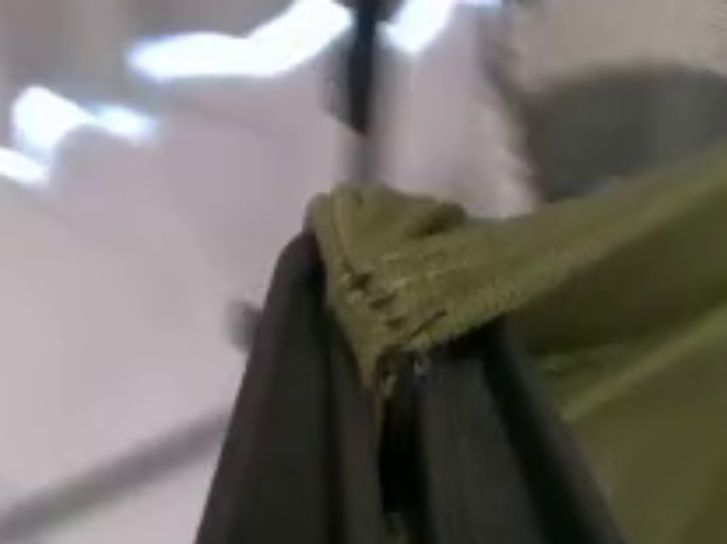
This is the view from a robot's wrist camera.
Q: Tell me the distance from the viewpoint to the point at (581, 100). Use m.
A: Around 1.168 m
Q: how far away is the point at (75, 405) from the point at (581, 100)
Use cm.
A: Around 62.1 cm
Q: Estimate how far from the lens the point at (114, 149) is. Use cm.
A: Around 150.7 cm
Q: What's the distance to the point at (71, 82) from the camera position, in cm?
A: Around 151.0 cm
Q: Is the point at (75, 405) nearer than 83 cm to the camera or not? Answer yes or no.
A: No
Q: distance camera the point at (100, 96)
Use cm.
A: Around 153.1 cm
